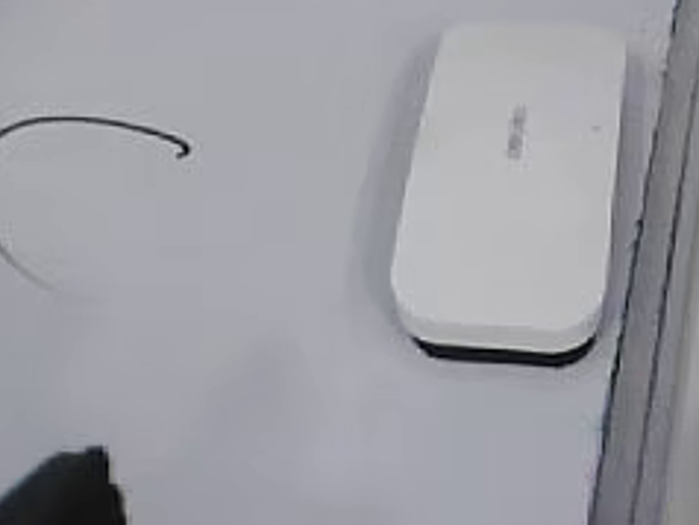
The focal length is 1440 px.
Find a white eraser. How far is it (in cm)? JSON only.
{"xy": [506, 218], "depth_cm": 42.0}
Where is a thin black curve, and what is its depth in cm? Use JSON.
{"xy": [36, 121], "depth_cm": 49.4}
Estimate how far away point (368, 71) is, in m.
0.506
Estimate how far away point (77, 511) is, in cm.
10.6
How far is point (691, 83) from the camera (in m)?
0.497
